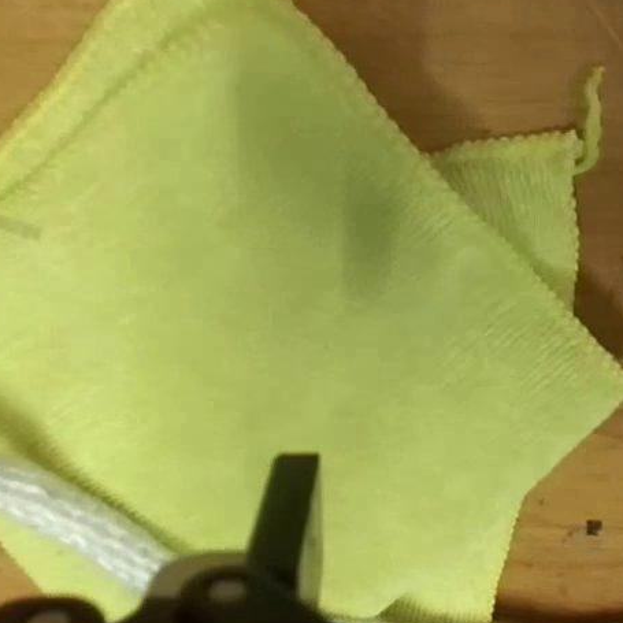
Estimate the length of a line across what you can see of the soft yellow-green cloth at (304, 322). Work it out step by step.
Real span ≈ 14.3 cm
Opposite edges: (0, 141), (548, 468)
Apparent span = √((548 − 0)² + (468 − 141)²) = 638 px
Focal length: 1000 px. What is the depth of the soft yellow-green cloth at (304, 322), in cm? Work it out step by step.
Depth = focal length × real span ÷ apparent span = 1000 × 14.3 ÷ 638 = 22.4 cm
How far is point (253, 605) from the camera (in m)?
0.112
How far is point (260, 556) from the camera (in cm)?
12.5
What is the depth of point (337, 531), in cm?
24.5
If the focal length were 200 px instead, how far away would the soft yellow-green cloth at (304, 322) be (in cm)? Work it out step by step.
Depth = focal length × real span ÷ apparent span = 200 × 14.3 ÷ 638 = 4.5 cm
